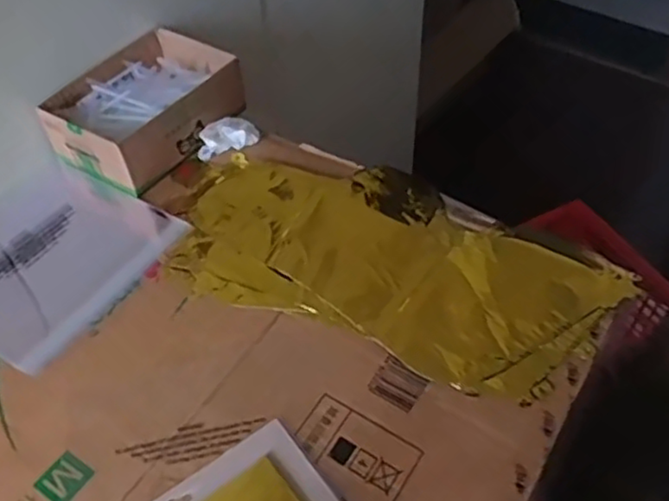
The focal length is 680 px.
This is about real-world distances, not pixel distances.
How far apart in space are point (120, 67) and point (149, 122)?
127 mm

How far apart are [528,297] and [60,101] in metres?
0.517

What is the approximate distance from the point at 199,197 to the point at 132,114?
0.116 metres

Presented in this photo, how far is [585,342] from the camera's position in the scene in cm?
57.6

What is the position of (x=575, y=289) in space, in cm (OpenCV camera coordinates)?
(22.1, 3.6, 62.1)

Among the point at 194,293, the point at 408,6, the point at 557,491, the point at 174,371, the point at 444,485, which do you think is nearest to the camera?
the point at 444,485

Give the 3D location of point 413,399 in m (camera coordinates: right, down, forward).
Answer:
(0.064, 0.120, 0.544)

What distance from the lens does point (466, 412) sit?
0.539 meters

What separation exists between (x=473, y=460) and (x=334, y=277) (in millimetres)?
198

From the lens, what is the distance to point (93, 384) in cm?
55.2

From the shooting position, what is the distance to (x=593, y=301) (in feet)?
2.012

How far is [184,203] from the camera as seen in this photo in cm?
69.3

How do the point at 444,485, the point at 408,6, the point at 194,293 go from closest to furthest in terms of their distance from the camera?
1. the point at 444,485
2. the point at 194,293
3. the point at 408,6

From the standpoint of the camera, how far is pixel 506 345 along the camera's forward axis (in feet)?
1.898

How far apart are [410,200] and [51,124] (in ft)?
1.239

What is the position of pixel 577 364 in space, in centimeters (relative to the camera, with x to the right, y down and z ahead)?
(20.4, 9.5, 56.7)

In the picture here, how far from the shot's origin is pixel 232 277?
626 mm

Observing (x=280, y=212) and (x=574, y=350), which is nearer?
(x=574, y=350)

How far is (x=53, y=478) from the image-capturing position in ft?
1.652

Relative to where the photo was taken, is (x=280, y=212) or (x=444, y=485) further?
(x=280, y=212)

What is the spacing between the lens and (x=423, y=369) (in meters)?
0.560

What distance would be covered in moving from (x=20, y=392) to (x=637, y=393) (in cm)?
71.7

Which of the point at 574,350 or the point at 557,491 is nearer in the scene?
the point at 574,350
